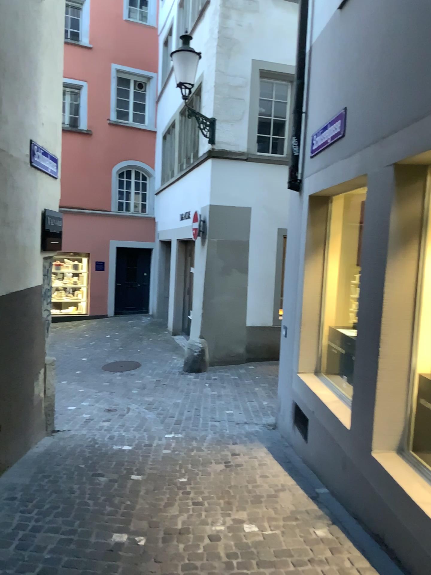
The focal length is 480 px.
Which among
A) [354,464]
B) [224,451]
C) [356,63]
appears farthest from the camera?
[224,451]

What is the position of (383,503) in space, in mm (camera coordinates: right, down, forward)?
(929, 1217, 2619)

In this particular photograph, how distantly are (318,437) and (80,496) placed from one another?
1.84 m

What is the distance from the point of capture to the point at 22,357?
4090 millimetres

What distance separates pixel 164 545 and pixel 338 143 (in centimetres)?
296

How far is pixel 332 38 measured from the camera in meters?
3.91

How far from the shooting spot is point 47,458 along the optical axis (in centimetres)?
411

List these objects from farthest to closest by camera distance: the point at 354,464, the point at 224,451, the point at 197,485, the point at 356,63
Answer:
the point at 224,451
the point at 197,485
the point at 356,63
the point at 354,464

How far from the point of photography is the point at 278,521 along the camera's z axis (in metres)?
2.99

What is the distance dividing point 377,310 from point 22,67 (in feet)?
10.5

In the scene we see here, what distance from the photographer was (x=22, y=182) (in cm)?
391

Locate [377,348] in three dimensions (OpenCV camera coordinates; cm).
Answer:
(100, 41, 294)

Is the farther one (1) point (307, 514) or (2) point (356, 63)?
(2) point (356, 63)

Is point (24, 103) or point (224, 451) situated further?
point (224, 451)

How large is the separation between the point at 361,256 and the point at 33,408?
10.8 ft

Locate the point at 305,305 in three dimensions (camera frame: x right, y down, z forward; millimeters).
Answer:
(899, 241, 4734)

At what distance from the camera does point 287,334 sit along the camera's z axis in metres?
4.79

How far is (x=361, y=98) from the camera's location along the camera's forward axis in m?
3.21

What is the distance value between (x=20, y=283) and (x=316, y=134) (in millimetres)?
2827

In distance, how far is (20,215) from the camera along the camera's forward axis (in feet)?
12.9

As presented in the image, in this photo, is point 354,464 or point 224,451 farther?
point 224,451

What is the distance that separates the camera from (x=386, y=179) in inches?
111

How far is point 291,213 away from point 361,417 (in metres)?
2.40
